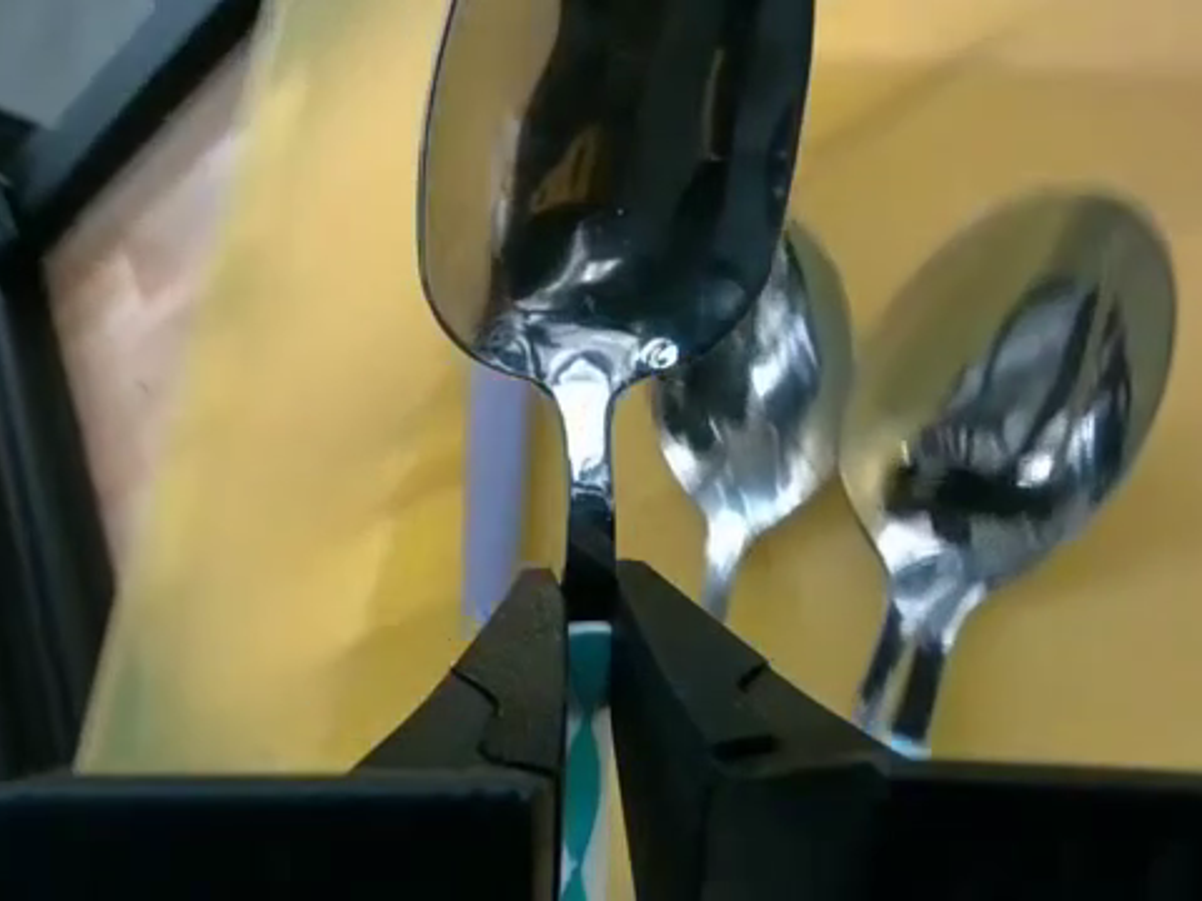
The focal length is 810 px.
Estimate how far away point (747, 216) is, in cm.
10.4
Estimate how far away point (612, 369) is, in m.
0.105
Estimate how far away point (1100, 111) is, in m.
0.132
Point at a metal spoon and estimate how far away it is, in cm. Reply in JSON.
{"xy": [617, 108], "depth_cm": 10.1}
